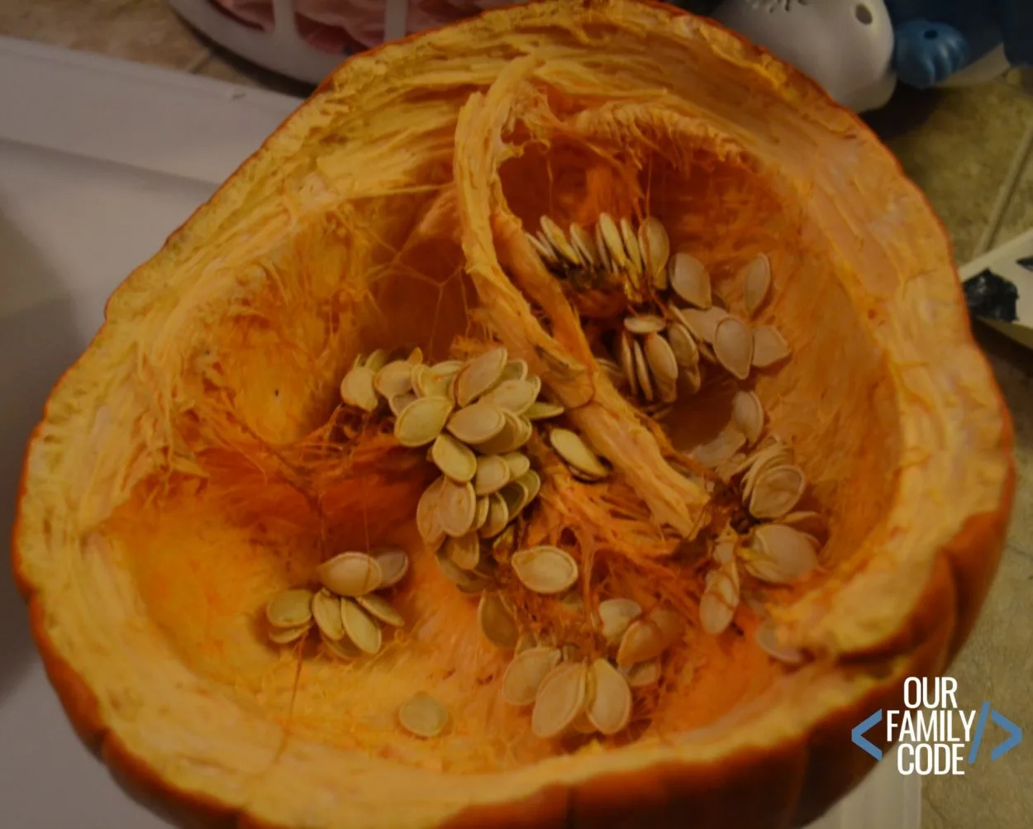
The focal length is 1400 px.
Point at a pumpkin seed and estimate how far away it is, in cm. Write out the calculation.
Location: (559, 700)
Edges: (540, 737), (578, 663)
Size in pixels = √((578 - 540)² + (737 - 663)²) = 83 px
True size ≈ 1.9 cm
Distance from the camera = focal length × true size / size in pixels = 1400 × 1.9 / 83 = 32.0 cm
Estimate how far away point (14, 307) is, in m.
0.41
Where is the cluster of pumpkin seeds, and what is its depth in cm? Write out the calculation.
Location: (342, 603)
Edges: (269, 638), (408, 569)
Size in pixels = √((408 - 269)² + (638 - 569)²) = 155 px
True size ≈ 3.8 cm
Distance from the camera = focal length × true size / size in pixels = 1400 × 3.8 / 155 = 34.3 cm
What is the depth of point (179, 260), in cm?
33.3
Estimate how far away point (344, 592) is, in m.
0.34
